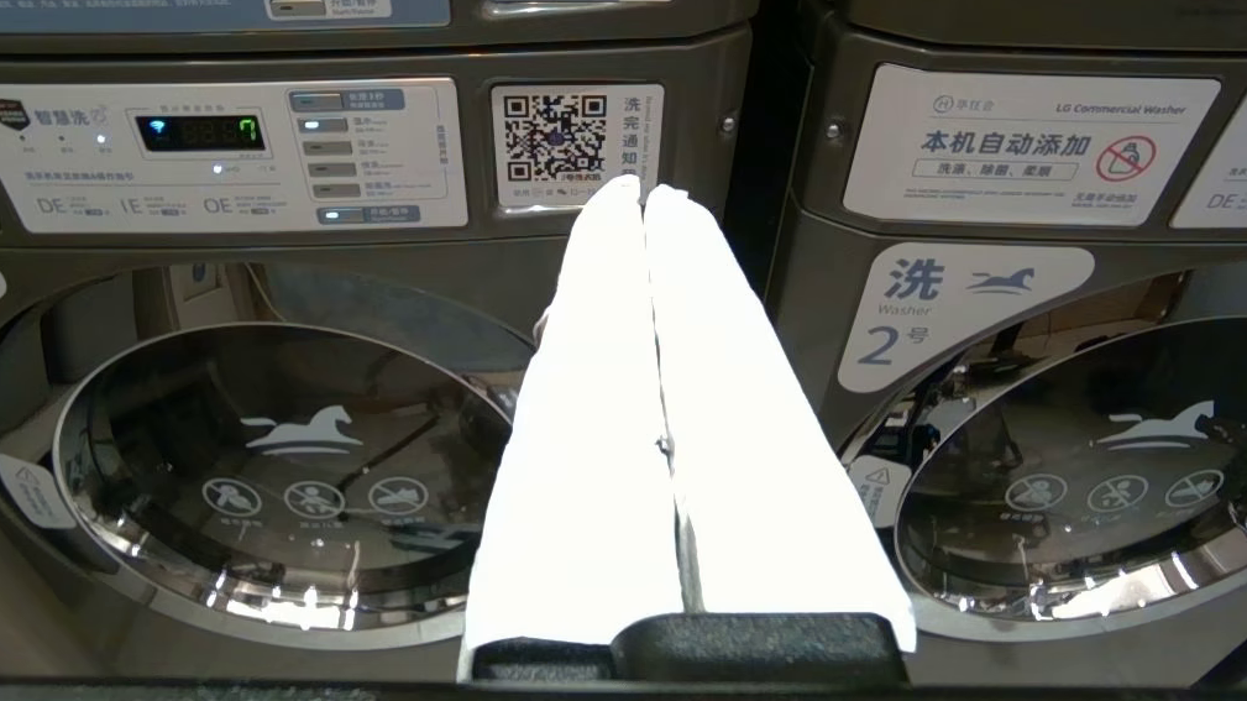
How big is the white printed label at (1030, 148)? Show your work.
Actual span ≈ 19.2 cm
Endpoints: (859, 140), (1181, 155)
Span in pixels = √((1181 − 859)² + (155 − 140)²) = 322 px
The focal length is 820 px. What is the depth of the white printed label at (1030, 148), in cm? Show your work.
Depth = focal length × actual span ÷ span in pixels = 820 × 19.2 ÷ 322 = 48.9 cm
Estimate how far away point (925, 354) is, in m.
0.607
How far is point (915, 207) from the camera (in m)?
0.521
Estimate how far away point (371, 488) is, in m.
0.730
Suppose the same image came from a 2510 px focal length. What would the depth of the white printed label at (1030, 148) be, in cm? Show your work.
Depth = focal length × actual span ÷ span in pixels = 2510 × 19.2 ÷ 322 = 149.7 cm
